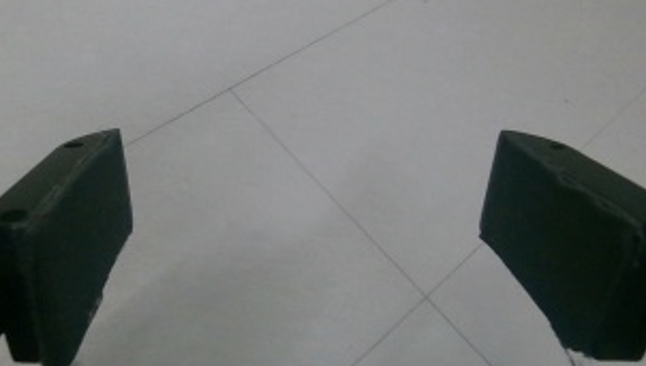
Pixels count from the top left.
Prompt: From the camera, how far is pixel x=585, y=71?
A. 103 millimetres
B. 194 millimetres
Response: B

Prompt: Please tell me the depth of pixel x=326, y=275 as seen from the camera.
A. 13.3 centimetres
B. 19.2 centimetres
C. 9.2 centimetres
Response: A

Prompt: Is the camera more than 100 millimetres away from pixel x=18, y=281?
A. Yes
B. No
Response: B

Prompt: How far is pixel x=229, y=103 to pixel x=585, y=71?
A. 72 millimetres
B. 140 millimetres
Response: B

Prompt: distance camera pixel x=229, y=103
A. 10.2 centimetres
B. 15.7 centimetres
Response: B

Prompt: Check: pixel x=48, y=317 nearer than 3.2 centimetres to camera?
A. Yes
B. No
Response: B

